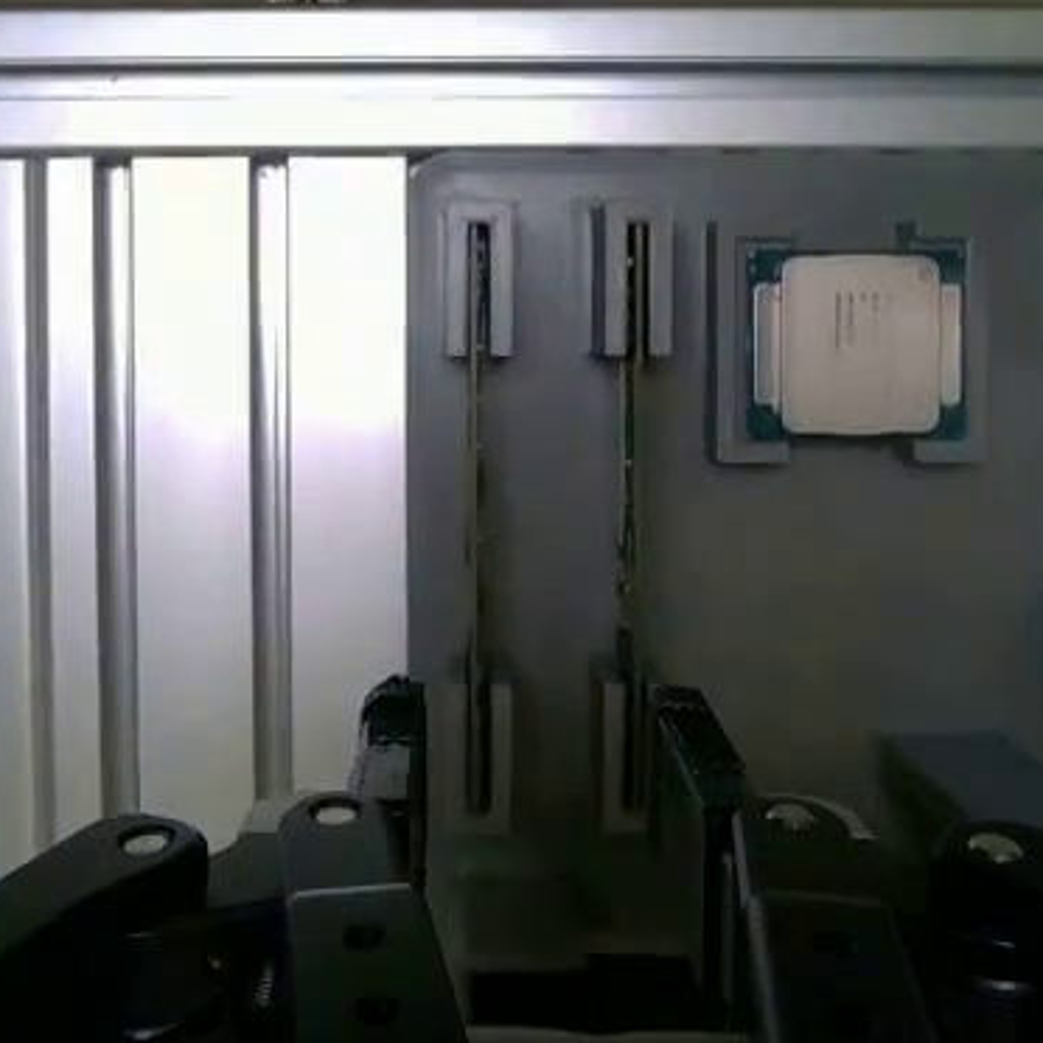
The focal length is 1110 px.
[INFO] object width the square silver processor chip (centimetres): 4.8
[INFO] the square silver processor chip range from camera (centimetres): 25.5
